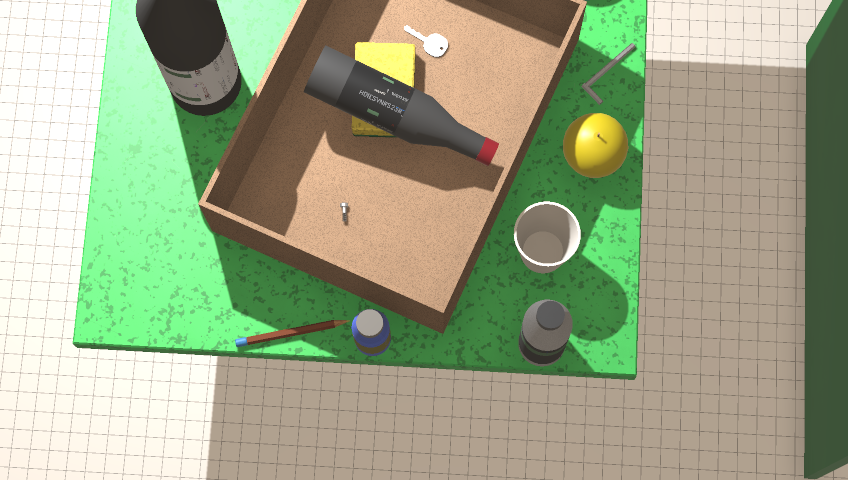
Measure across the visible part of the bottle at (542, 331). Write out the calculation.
Physical size ≈ 5.2 cm
Endpoints: (521, 327), (568, 338)
Apparent size = √((568 − 521)² + (338 − 327)²) = 48 px
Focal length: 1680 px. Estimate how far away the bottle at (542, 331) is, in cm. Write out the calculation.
Depth = focal length × physical size / apparent size = 1680 × 5.2 / 48 = 182.0 cm
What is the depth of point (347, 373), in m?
2.758
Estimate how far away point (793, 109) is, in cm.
286.3
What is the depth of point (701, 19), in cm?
290.4
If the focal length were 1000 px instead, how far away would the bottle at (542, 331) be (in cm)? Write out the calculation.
Depth = focal length × physical size / apparent size = 1000 × 5.2 / 48 = 108.3 cm
